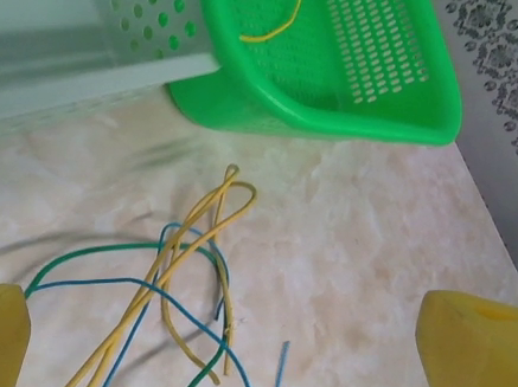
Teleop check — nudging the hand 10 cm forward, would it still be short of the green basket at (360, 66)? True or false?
True
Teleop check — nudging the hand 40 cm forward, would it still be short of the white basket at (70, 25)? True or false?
False
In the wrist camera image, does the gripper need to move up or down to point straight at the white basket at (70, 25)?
Up
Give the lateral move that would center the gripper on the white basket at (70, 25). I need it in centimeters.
9 cm to the left
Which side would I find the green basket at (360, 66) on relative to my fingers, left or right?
Right
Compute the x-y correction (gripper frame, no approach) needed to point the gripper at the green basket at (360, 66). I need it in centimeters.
13 cm to the right / 6 cm down
